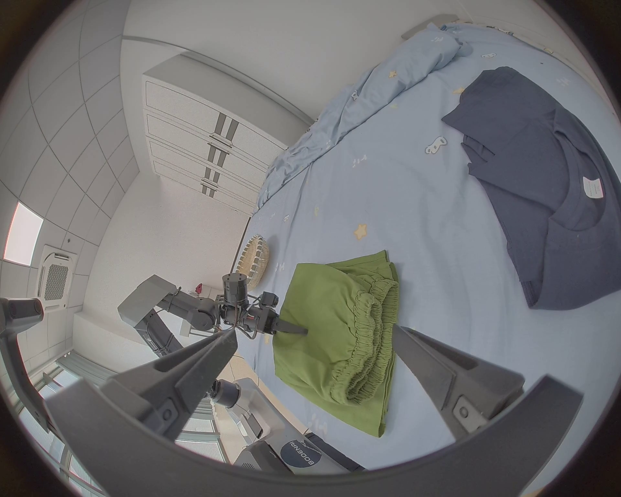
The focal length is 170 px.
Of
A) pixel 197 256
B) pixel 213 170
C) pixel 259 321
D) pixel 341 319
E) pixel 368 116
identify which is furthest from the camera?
pixel 197 256

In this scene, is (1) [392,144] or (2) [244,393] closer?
(1) [392,144]

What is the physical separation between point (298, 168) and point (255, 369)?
91.3 centimetres

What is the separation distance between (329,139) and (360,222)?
485 mm

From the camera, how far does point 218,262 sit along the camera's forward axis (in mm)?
3178

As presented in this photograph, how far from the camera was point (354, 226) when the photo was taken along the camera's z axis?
36.8 cm

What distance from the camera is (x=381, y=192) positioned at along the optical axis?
0.336 metres

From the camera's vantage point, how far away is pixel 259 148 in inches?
53.45

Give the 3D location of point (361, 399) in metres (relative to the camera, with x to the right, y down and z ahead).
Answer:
(0.071, 0.207, 0.178)

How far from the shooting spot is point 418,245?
23.3cm

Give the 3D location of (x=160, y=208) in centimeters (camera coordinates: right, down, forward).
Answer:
(-291.2, -78.3, 254.6)

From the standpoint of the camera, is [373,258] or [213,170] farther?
[213,170]

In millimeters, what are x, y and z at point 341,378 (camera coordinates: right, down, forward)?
(44, 185, 203)

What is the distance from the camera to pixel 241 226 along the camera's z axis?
3.307 m

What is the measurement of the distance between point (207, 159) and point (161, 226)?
6.900 feet

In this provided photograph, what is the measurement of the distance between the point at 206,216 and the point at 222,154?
1.936 m

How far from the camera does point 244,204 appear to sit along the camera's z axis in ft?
7.602

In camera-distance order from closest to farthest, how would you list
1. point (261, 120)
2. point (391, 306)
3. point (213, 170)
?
point (391, 306), point (261, 120), point (213, 170)

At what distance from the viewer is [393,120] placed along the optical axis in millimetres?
376

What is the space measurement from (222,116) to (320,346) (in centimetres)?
165.4

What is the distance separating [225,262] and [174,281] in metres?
1.113

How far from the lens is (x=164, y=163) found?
160.9 centimetres
